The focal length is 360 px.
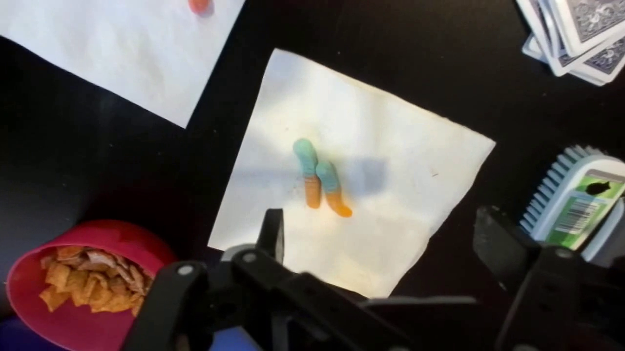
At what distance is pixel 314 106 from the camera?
23.8 centimetres

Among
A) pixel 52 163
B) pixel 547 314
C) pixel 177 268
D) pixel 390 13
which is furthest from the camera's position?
pixel 52 163

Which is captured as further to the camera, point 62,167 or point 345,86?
point 62,167

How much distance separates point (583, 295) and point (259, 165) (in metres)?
0.201

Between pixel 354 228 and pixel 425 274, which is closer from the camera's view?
pixel 354 228

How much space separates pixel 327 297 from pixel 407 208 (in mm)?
202

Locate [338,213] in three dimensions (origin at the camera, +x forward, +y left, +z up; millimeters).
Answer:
(280, -18, -28)

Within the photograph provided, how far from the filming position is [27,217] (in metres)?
0.282

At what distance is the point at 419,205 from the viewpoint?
277mm

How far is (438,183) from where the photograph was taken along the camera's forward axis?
26.7cm

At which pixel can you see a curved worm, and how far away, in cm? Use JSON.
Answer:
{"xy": [334, 189], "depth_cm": 26.6}

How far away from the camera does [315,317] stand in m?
0.081

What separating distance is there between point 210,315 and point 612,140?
0.939 feet

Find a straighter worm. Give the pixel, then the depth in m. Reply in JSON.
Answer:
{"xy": [307, 172], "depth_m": 0.259}

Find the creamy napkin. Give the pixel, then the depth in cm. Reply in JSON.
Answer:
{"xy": [415, 195], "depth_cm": 27.2}

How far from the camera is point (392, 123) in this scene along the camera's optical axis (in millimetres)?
244

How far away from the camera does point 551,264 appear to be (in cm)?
10.7

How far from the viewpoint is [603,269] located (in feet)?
0.377

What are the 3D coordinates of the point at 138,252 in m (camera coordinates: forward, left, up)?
(0.251, 0.123, -0.052)

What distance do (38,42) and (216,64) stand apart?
0.350ft
